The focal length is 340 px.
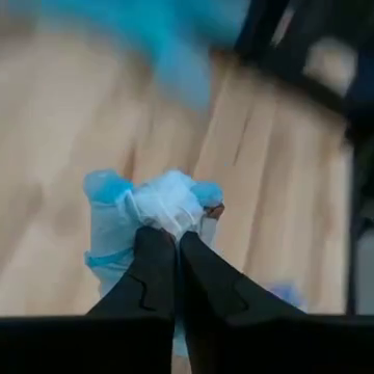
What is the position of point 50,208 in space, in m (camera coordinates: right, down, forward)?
(-0.128, 0.020, 0.301)

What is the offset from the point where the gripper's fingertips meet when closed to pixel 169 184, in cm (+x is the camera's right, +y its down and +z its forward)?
(-0.2, -2.1, 1.0)

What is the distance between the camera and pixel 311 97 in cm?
55.6

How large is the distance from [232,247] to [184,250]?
293mm

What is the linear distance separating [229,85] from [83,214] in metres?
0.287

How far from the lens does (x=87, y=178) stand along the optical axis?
1.084ft

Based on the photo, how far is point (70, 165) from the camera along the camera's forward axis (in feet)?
1.074

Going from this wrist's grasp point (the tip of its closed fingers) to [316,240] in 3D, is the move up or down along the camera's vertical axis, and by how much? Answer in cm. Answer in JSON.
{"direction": "down", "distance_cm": 4.6}

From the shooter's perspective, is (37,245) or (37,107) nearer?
(37,245)

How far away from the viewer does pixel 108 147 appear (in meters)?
0.355

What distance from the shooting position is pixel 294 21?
0.462 m

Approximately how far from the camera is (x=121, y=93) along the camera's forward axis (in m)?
0.393

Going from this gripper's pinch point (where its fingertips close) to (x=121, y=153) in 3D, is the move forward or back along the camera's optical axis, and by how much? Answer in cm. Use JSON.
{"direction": "forward", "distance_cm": 25.0}

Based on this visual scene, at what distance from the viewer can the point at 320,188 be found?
47.7cm

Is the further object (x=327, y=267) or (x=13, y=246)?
(x=327, y=267)

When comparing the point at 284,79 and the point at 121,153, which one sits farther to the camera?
the point at 284,79

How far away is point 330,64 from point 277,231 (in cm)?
33.3

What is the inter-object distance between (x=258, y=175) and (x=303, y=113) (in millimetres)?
161

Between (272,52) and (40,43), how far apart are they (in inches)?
12.60

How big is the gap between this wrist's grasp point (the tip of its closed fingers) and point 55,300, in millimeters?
209

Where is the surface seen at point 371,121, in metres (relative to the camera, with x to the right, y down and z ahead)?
(0.287, -0.102, 0.568)

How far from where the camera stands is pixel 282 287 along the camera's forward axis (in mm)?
381

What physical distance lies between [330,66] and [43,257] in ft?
1.778

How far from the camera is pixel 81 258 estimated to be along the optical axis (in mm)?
296

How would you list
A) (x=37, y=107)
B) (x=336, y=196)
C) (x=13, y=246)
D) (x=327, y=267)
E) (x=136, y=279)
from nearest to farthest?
(x=136, y=279), (x=13, y=246), (x=37, y=107), (x=327, y=267), (x=336, y=196)

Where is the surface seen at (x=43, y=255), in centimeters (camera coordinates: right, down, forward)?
(-12.6, 6.0, 28.2)

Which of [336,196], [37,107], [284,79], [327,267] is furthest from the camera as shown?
[284,79]
